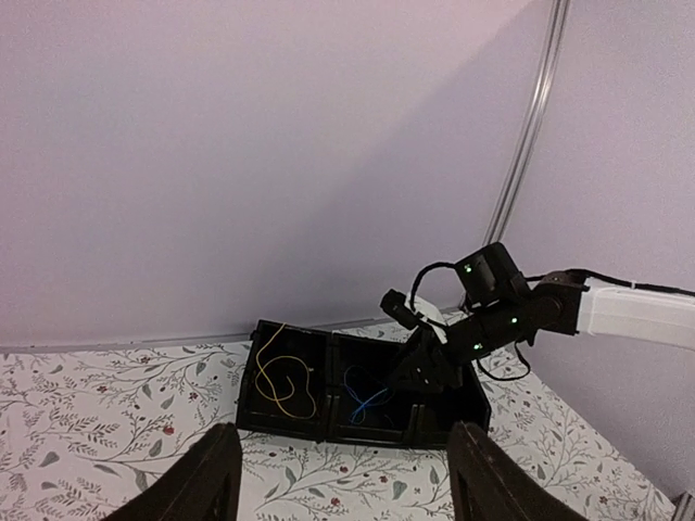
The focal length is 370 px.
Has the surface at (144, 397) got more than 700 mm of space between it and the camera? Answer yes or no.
no
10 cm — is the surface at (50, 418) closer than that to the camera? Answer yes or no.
no
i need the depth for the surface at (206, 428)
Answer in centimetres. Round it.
~45 cm
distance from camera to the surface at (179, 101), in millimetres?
~441 mm
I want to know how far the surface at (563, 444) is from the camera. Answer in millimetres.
~532 mm
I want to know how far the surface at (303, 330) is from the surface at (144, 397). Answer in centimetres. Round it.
~27 cm
